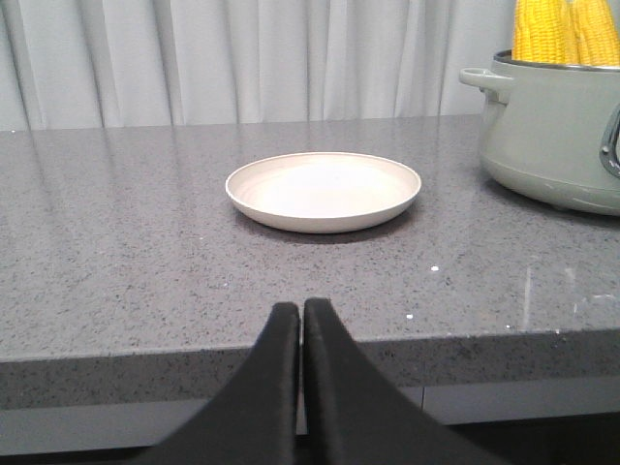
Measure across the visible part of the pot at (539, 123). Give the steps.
Physical size ≈ 12.3 cm
Endpoints: (539, 63), (539, 200)
Size in pixels = 200 - 63 = 137 px
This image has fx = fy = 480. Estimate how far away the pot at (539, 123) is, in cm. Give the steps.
Depth = focal length * physical size / size in pixels = 480 * 12.3 / 137 = 43.1 cm
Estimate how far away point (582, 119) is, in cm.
40.1
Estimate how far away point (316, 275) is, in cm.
36.6
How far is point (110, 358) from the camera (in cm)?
29.1
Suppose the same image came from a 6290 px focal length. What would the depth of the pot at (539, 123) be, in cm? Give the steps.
Depth = focal length * physical size / size in pixels = 6290 * 12.3 / 137 = 564.7 cm
